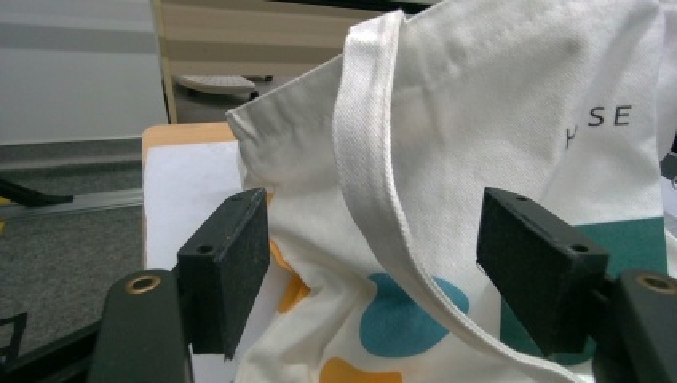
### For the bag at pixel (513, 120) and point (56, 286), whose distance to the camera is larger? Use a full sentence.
Of the two, the bag at pixel (513, 120) and point (56, 286), the farther is point (56, 286).

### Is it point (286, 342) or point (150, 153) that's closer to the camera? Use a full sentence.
In the comparison between point (286, 342) and point (150, 153), the closer to the camera is point (286, 342).

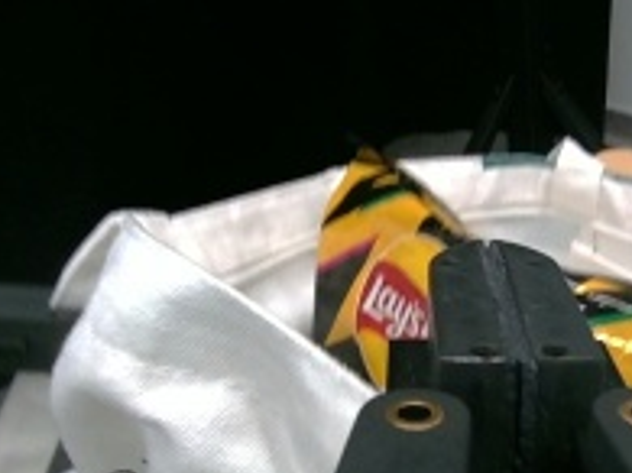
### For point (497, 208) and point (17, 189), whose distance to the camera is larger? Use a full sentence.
Of the two, point (497, 208) and point (17, 189), the farther is point (17, 189).

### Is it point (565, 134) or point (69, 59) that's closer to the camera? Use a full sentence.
In the comparison between point (565, 134) and point (69, 59), the closer to the camera is point (69, 59).

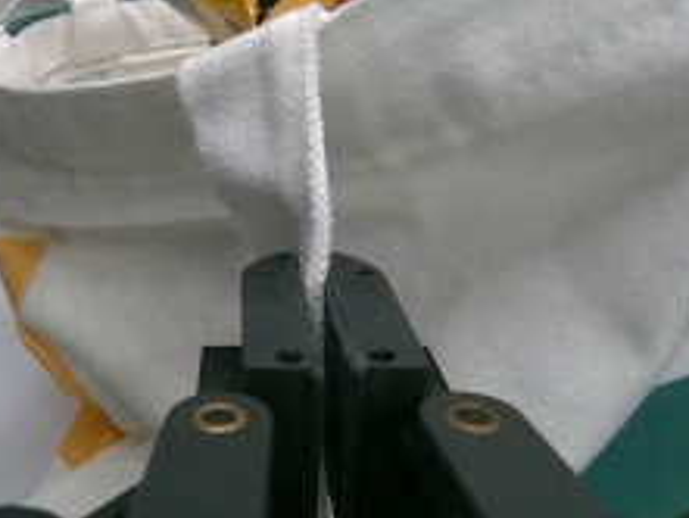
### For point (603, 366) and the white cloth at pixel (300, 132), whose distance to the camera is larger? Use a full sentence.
Of the two, point (603, 366) and the white cloth at pixel (300, 132), the farther is point (603, 366).

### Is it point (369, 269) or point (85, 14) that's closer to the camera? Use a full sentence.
In the comparison between point (369, 269) and point (85, 14), the closer to the camera is point (369, 269).

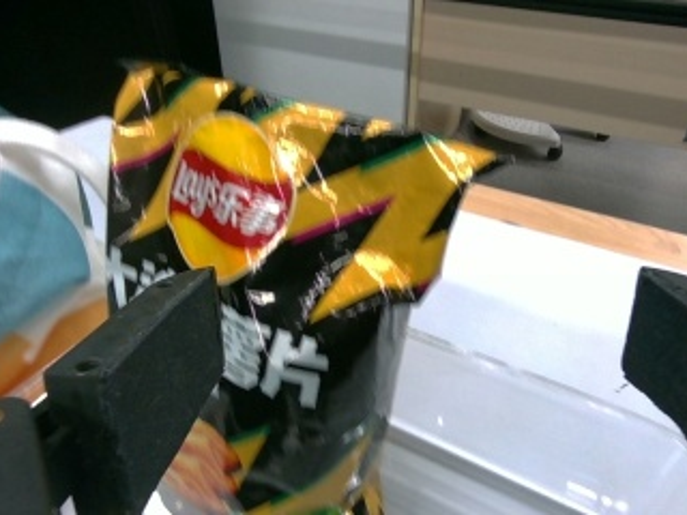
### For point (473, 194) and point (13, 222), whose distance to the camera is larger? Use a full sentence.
Of the two, point (473, 194) and point (13, 222), the farther is point (473, 194).

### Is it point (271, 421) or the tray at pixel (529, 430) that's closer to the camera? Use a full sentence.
In the comparison between point (271, 421) and the tray at pixel (529, 430), the closer to the camera is point (271, 421).

